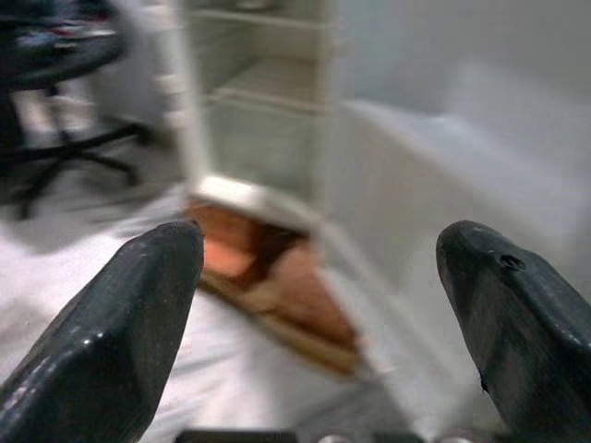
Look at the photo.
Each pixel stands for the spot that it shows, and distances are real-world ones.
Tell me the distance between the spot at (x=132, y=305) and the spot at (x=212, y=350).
87.0 centimeters
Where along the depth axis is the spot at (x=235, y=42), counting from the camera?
89.2 centimeters
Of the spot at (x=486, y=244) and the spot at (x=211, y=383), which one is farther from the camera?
the spot at (x=211, y=383)
